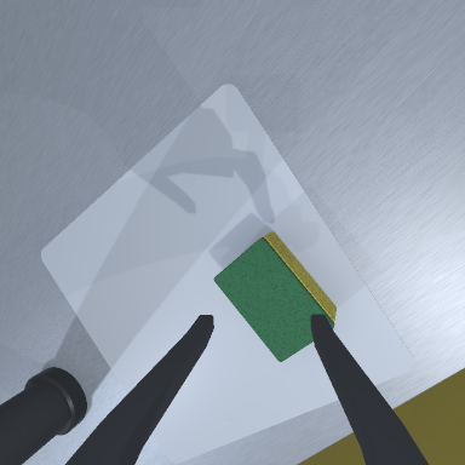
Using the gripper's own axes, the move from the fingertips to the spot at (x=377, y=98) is 93 mm right, 148 mm up and 107 mm forward.
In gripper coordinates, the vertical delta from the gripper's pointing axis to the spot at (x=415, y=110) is 137 mm up.
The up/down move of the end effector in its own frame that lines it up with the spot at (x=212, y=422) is 203 mm down.
